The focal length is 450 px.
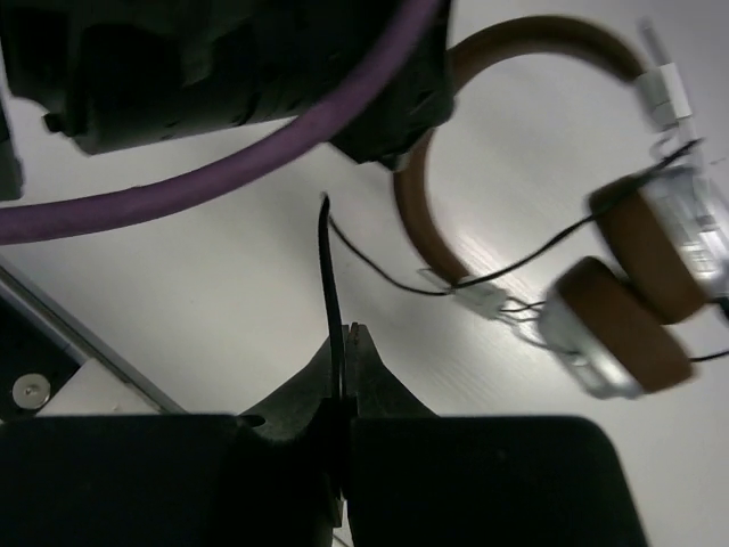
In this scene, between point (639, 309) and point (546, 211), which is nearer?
point (639, 309)

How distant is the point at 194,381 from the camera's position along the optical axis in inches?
15.42

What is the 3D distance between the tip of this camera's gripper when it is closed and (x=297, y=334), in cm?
26.1

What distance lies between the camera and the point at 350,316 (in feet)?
1.333

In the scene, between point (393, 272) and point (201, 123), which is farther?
point (393, 272)

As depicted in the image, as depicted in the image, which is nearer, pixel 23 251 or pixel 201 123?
pixel 201 123

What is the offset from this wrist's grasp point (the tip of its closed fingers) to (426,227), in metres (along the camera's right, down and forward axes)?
(0.040, -0.048, 0.111)

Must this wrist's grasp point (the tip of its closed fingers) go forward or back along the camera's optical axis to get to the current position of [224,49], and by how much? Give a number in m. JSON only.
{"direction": "back", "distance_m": 0.026}

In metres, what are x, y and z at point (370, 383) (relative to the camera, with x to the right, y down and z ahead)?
(0.001, 0.022, 0.093)

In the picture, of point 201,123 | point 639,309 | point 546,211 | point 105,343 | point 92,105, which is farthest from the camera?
point 546,211

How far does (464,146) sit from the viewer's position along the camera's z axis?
0.429 meters

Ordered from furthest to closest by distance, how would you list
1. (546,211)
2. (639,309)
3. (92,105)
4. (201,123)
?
(546,211) > (639,309) > (201,123) > (92,105)

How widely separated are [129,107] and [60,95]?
16mm

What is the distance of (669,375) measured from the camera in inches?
7.95

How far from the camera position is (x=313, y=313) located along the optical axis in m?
0.404

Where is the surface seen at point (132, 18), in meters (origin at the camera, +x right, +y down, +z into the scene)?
(-0.051, -0.057, 0.098)

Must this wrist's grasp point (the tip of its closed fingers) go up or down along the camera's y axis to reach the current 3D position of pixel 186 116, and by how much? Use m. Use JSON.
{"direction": "up", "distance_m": 0.066}

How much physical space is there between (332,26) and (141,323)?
32.9cm

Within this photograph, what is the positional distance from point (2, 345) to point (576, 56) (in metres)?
0.472

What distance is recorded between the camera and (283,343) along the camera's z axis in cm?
40.0

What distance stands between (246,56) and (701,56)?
0.523 meters

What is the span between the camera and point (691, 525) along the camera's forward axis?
0.406m

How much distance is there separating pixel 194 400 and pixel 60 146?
0.850 feet

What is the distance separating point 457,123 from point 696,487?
40.4 centimetres

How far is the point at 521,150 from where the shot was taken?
17.03 inches

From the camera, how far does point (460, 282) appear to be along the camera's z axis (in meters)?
0.259

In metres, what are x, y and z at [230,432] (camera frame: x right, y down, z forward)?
(-0.010, 0.012, 0.034)
